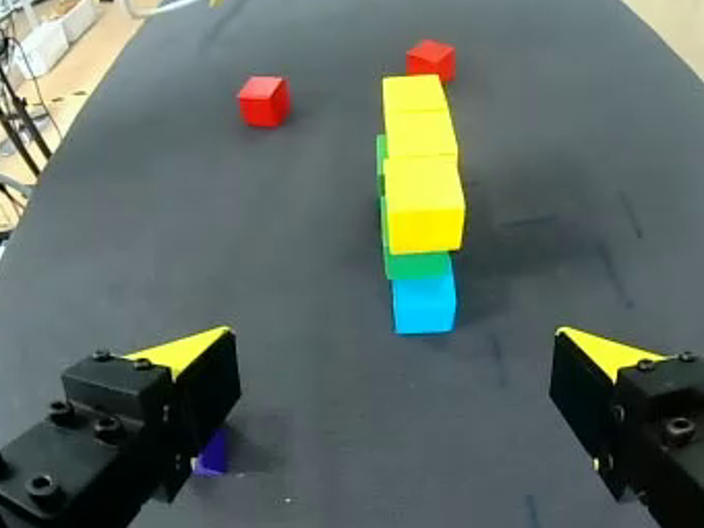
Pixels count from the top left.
Does pixel x=680, y=27 appear closer to the camera than pixel x=549, y=36 in this picture? (yes/no)

No.

Depth reading at pixel x=686, y=164?

About 26.1 cm.

I'd like the distance from the camera to pixel x=491, y=5.

About 42.4 cm.

Would you say pixel x=673, y=32 or pixel x=56, y=75 is farther from the camera?

Pixel x=56, y=75.

Pixel x=673, y=32 to pixel x=491, y=5, how far?

About 223.6 cm.

